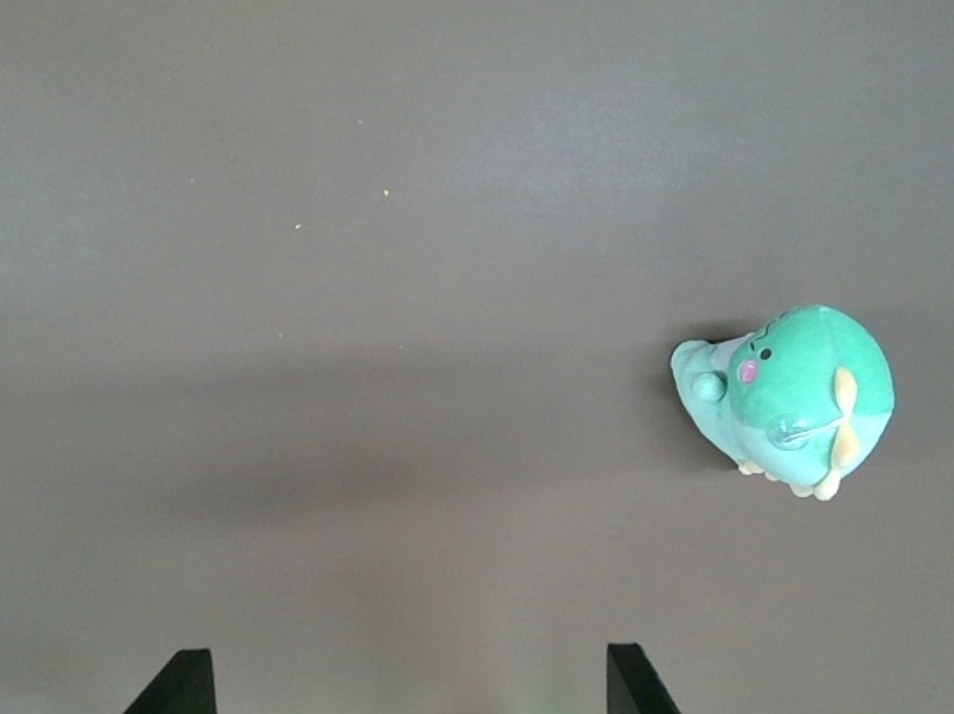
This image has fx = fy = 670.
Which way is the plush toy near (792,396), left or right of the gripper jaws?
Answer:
right
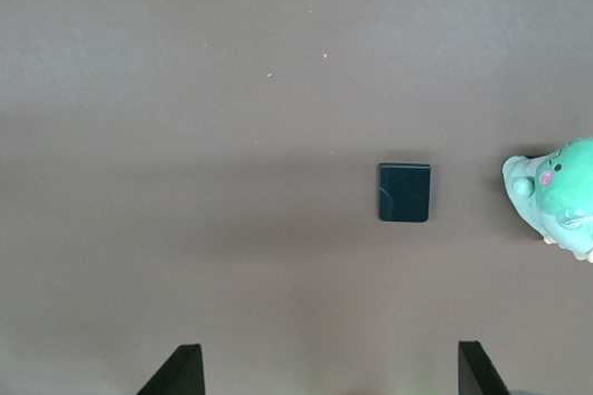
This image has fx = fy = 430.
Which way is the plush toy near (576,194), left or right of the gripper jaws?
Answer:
right
